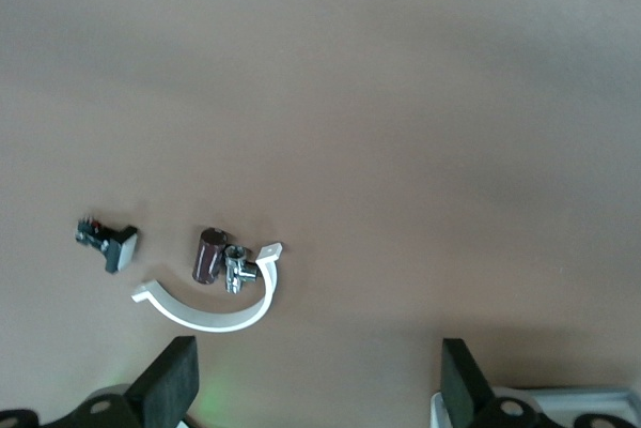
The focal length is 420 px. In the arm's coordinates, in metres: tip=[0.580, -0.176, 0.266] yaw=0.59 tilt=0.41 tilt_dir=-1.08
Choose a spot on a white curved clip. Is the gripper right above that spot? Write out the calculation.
White curved clip: at (207, 322)
Going straight down, the gripper lands at: (345, 135)
Gap right in the image ≈ -0.177 m
Gap up in the image ≈ -0.243 m
Image right, in the arm's axes = (cos(yaw), sin(yaw)) = (cos(0.59), sin(0.59)) = (0.831, 0.556)
Image up, in the arm's axes = (-sin(yaw), cos(yaw)) = (-0.556, 0.831)
Move = gap right · image right + gap up · image up = -0.177 · (0.831, 0.556) + (-0.243) · (-0.556, 0.831) = (-0.012, -0.300) m
New position = tip + move = (0.580, -0.176) + (-0.012, -0.300) = (0.568, -0.476) m
Length of the move = √((-0.012)² + (-0.300)²) = 0.300 m
Lined up (within 0.02 m)? 0.300 ≥ 0.02, so no
